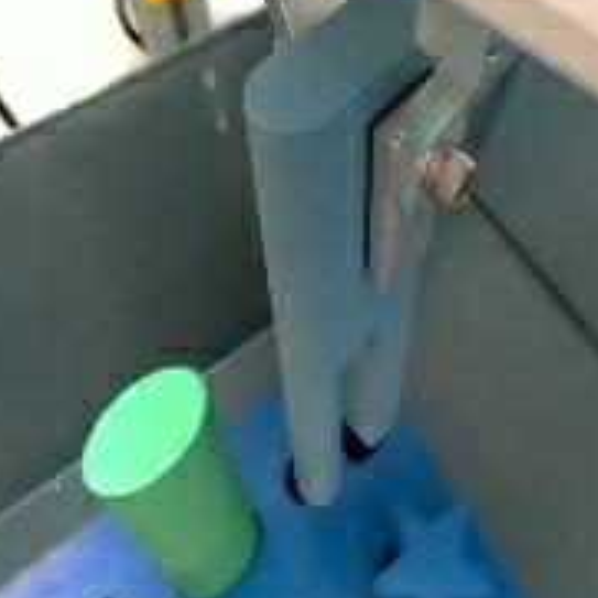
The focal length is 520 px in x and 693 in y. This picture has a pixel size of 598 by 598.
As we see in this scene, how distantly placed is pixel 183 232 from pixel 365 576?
179 mm

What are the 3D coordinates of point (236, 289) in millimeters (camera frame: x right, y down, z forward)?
(-41, -5, 346)

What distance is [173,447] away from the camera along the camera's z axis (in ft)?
0.548

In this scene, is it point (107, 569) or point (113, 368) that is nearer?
point (107, 569)

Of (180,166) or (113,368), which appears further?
(113,368)

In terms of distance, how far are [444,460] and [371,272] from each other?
0.628 feet

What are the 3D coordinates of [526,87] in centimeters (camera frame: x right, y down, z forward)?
(16.9, -11.8, 37.3)

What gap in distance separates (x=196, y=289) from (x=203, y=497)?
0.160 meters

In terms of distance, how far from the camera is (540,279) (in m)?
0.365

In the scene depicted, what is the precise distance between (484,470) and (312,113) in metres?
0.247

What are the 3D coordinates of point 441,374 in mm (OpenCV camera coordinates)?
(95, 38, 337)

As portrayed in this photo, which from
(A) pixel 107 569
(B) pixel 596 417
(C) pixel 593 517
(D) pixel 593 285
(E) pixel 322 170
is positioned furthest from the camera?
(D) pixel 593 285

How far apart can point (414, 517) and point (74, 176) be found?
0.691 ft

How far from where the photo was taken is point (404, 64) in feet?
0.392

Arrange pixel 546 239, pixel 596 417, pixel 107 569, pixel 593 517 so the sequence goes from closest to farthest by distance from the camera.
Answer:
pixel 107 569 < pixel 593 517 < pixel 596 417 < pixel 546 239

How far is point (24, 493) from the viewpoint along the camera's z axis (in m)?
0.327

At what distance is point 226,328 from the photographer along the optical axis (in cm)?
35.3

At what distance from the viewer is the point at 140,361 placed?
332 mm

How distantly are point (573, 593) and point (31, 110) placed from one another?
39.2 centimetres

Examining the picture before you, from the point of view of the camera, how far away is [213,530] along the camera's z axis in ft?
0.665

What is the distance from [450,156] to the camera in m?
0.116

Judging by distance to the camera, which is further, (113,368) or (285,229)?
(113,368)

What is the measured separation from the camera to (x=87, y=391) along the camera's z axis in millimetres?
322
